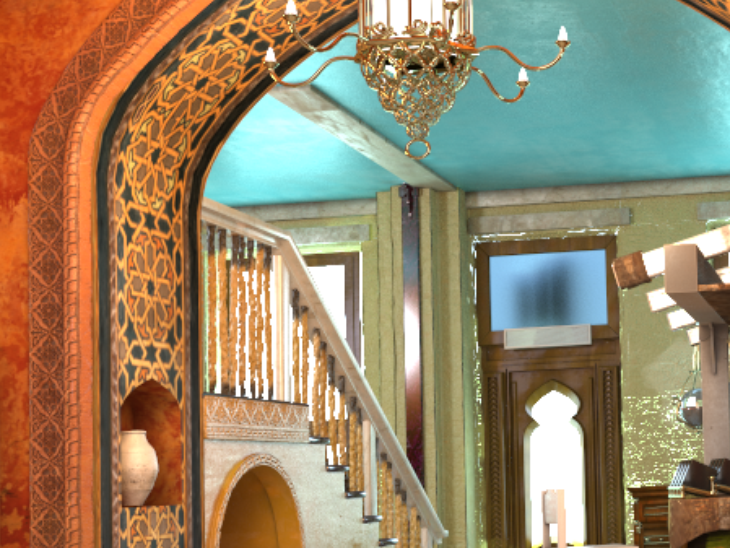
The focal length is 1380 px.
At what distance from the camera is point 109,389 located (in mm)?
7399

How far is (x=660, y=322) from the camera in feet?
46.2

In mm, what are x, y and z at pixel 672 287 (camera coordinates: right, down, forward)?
(1572, 52, 7209)

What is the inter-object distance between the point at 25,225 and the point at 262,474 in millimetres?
2458

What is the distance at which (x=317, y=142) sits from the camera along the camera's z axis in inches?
507

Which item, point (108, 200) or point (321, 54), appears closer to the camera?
point (108, 200)

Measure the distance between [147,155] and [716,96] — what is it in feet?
16.8

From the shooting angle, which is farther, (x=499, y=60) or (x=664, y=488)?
(x=664, y=488)

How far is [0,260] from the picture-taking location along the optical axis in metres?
7.49

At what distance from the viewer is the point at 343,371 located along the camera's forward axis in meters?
10.6

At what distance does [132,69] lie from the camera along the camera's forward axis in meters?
7.37

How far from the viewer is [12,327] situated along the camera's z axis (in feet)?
24.4

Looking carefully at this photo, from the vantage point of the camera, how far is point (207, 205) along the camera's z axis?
8.58 m

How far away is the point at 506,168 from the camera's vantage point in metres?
13.8

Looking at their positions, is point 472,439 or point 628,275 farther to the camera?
point 472,439

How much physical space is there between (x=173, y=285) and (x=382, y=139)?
4.79 m

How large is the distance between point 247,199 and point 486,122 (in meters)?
3.90

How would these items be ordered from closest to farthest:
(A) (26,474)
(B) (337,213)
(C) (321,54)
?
1. (A) (26,474)
2. (C) (321,54)
3. (B) (337,213)

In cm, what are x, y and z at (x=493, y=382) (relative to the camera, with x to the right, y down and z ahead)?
(132, 113, 1474)

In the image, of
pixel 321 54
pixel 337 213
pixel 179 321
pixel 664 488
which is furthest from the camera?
pixel 337 213

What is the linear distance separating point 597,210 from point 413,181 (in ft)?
6.17

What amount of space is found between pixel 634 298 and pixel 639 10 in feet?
18.0

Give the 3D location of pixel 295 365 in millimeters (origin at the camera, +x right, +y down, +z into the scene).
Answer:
(-438, 622, 9877)
